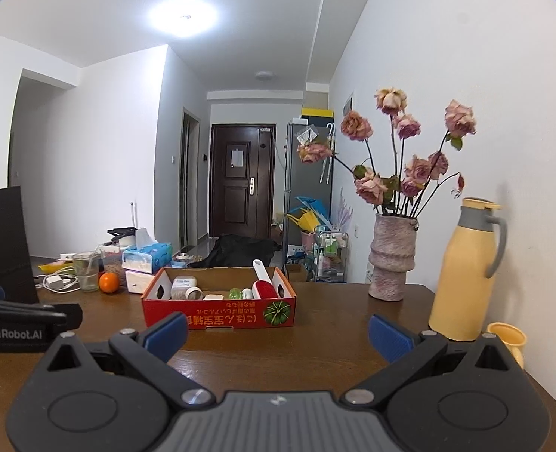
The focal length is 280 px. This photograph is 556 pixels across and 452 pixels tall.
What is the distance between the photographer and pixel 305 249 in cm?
306.9

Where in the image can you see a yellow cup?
(508, 340)

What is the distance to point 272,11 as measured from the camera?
2.075m

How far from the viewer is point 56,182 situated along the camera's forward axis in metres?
2.828

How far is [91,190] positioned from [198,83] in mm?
2377

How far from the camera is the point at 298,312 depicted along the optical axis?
65.8 cm

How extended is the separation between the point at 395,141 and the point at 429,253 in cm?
66.7

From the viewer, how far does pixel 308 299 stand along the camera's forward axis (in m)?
0.736

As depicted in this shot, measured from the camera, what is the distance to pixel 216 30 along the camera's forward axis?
95.13 inches

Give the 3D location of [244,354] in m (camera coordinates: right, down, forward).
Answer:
(-0.061, 0.234, 0.469)

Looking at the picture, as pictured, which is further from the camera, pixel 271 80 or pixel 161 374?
pixel 271 80

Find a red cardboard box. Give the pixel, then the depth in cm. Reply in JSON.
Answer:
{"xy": [219, 314], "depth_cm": 54.5}

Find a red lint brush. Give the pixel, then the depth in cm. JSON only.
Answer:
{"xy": [264, 286], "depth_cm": 65.3}

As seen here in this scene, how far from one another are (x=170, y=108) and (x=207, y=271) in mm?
3010

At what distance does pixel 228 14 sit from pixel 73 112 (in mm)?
2317

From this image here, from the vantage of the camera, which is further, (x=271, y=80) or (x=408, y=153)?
(x=271, y=80)

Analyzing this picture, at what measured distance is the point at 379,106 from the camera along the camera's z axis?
1.903ft

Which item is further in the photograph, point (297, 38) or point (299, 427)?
point (297, 38)

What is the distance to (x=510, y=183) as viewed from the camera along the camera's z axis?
0.519 metres

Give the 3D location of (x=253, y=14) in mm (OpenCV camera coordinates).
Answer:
(-242, -2084, 2129)
